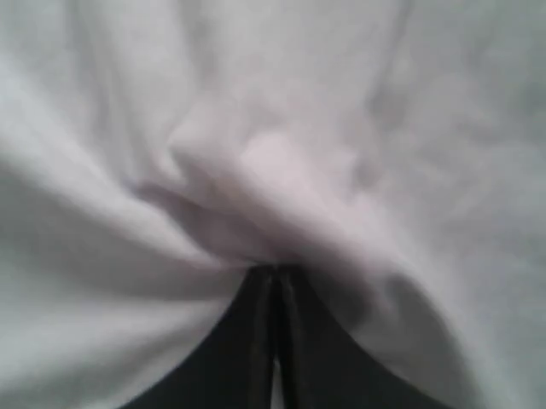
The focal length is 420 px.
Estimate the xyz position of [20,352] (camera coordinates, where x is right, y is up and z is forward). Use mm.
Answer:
(-69, -46, 117)

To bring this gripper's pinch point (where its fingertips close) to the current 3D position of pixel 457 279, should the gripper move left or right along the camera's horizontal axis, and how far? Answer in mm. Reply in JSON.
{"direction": "right", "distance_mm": 57}

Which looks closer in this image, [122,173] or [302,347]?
[302,347]

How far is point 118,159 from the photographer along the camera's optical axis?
0.401 feet

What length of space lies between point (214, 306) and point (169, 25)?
3.32 inches

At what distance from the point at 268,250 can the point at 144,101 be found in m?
0.056

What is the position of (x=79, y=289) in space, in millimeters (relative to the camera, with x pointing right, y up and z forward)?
(-56, -30, 123)

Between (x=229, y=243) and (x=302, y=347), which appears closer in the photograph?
(x=302, y=347)

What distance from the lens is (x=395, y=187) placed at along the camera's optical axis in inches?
5.28

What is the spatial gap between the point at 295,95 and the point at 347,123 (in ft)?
0.062

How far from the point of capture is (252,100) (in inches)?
4.81

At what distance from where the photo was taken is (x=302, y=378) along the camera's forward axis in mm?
66

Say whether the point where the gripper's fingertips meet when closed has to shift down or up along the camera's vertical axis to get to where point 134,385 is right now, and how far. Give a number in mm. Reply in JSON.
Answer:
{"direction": "down", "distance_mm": 27}

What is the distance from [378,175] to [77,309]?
0.099m

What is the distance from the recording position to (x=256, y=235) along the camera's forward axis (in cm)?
12.5

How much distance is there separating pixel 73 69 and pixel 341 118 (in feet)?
0.263

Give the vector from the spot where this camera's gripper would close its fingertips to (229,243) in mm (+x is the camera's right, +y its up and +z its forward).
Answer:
(-14, 15, 6)

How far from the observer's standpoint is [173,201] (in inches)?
4.89

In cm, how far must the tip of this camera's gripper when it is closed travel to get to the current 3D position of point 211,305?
2.2

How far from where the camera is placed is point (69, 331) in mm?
121

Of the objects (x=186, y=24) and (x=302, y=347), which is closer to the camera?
(x=302, y=347)

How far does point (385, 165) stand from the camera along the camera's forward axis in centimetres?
13.4

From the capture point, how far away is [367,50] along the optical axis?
0.431 ft

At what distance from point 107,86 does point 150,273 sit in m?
0.055

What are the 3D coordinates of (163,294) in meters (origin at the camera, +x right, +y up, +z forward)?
(-0.032, -0.032, 0.125)
